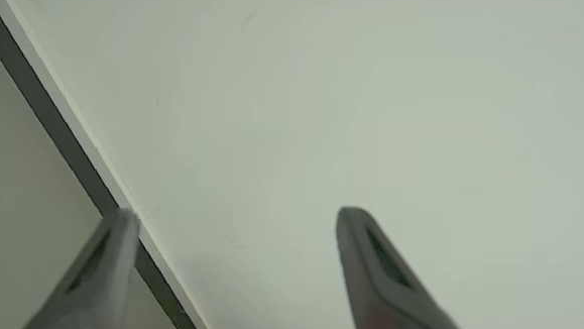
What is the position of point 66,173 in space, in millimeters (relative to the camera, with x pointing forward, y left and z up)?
(773, 370, -13)

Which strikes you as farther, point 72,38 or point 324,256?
point 324,256

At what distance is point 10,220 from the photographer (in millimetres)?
633

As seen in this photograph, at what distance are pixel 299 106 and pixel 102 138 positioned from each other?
31.1 centimetres

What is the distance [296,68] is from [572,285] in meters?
0.604

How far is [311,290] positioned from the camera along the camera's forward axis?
0.911 metres

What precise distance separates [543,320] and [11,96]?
3.189 feet

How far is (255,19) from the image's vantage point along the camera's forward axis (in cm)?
65.4

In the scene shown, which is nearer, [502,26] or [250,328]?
[502,26]

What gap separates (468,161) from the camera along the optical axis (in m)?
0.760

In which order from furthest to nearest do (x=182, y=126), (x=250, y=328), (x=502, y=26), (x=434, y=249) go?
1. (x=250, y=328)
2. (x=434, y=249)
3. (x=182, y=126)
4. (x=502, y=26)

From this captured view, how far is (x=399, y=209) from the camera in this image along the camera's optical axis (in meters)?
0.809

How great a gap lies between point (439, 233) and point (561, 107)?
25.4 cm

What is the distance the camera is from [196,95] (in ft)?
2.334

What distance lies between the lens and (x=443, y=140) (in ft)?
2.437

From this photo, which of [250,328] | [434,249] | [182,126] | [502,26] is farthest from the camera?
[250,328]

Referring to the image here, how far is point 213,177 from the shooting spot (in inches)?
30.87

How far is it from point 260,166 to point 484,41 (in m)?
0.347

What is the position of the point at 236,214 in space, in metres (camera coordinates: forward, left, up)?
(0.823, 0.093, -0.084)

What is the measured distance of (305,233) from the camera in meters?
0.840

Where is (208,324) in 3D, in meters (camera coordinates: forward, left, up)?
(0.978, 0.169, -0.324)

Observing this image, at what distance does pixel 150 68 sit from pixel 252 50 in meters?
0.148

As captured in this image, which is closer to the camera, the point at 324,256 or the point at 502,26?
the point at 502,26
